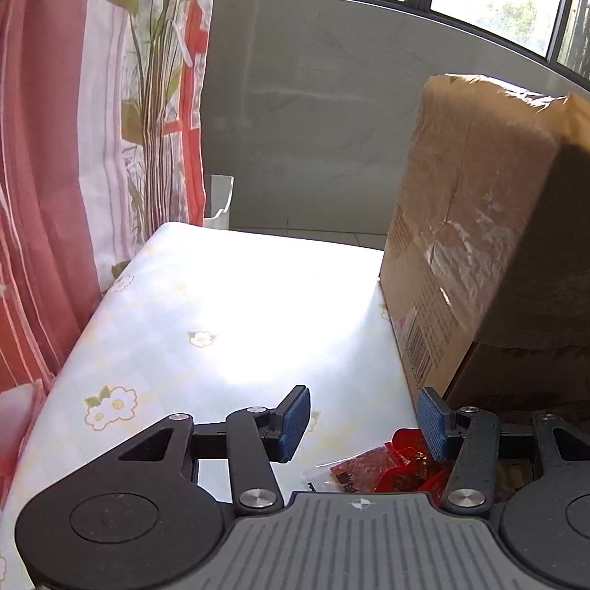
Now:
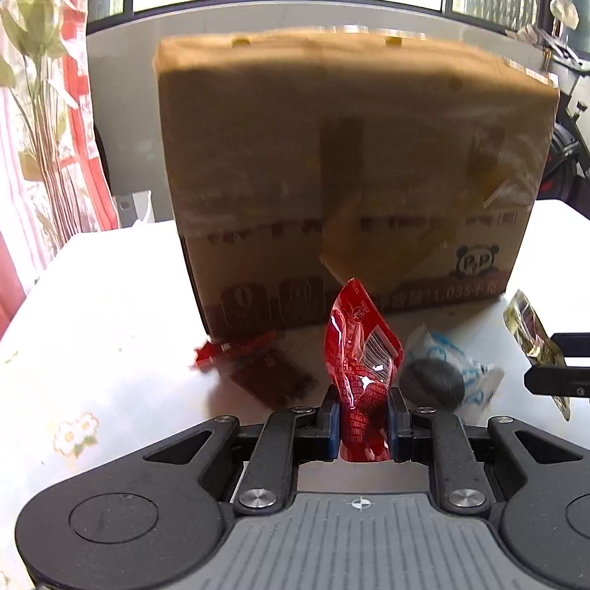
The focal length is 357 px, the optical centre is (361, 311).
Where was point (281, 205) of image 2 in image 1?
[579, 331]
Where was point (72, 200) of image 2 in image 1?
[167, 174]
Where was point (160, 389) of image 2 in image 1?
hidden
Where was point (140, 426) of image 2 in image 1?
hidden
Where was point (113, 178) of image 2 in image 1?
hidden
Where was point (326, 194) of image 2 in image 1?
out of view
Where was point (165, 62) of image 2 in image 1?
[573, 128]
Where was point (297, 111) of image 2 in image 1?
out of view
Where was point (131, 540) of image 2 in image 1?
on the gripper
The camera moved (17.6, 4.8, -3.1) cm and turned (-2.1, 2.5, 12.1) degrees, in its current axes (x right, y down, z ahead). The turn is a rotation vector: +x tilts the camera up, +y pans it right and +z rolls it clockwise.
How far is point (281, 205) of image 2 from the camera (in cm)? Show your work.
In image 1: (579, 331)
Lens distortion: too large to triangulate
Estimated depth ≈ 22.3 cm
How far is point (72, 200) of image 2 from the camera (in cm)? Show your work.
In image 1: (167, 174)
Lens distortion: too large to triangulate
Estimated depth ≈ 46.7 cm
